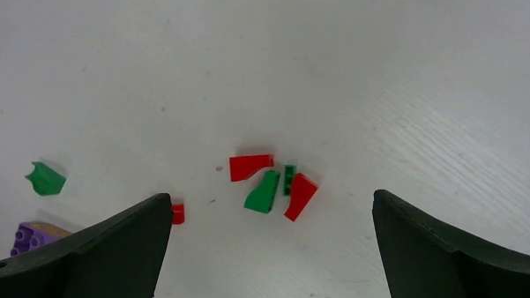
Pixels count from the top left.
Which side of the small red lego near (179, 211) do I put my fingers on to slide it closer to the gripper, right or left, in the camera view?
[A] right
[B] left
[B]
Which direction, right or left from the camera's perspective, does the purple lego near (32, 234) travel if someone pushes it directly away from the small red lego near (179, 211)?
[A] left
[B] right
[A]
Which way should the camera pan to push the purple lego near (32, 234) further from the centre of the view, right or left?
[A] right
[B] left
[A]
